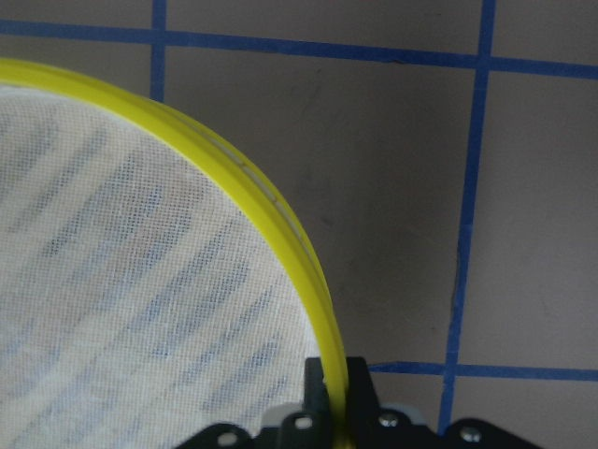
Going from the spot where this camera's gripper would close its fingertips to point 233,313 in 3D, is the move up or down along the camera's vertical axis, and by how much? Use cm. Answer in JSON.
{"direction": "up", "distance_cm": 2.5}

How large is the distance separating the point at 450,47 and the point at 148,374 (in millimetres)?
287

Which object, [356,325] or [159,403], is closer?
[159,403]

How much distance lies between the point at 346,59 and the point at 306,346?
0.224 meters

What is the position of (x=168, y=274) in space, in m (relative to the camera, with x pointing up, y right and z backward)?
(-0.020, -0.052, -0.166)

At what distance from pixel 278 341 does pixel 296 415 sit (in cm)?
4.9

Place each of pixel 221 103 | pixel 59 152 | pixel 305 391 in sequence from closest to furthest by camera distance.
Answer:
pixel 305 391 < pixel 59 152 < pixel 221 103

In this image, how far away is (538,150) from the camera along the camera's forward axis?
323mm

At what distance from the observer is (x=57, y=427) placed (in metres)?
0.177

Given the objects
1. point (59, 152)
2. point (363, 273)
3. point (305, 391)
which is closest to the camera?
point (305, 391)

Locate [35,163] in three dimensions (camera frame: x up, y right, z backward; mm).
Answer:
(22, -101, -161)

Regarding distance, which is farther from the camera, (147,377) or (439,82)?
(439,82)

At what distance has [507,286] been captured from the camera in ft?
1.107

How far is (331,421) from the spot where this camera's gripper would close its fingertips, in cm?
2.9

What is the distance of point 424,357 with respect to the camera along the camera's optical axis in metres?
0.344

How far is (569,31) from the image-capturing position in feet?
1.023

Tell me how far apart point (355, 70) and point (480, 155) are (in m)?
0.113

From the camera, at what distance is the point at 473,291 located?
33.7 cm

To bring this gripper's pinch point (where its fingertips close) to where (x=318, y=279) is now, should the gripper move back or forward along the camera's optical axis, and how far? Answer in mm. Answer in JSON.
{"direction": "back", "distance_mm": 27}

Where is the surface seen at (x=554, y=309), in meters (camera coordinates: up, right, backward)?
(-0.069, 0.198, -0.341)

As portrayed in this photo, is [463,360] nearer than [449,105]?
No

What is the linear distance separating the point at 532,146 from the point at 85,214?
0.998 feet

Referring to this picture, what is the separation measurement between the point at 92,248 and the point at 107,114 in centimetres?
5.2

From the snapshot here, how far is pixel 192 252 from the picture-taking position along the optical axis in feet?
0.534

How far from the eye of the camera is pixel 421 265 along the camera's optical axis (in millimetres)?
333

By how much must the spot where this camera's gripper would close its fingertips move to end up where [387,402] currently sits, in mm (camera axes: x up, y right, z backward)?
(-86, 56, -189)

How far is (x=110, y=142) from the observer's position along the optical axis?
0.157 metres
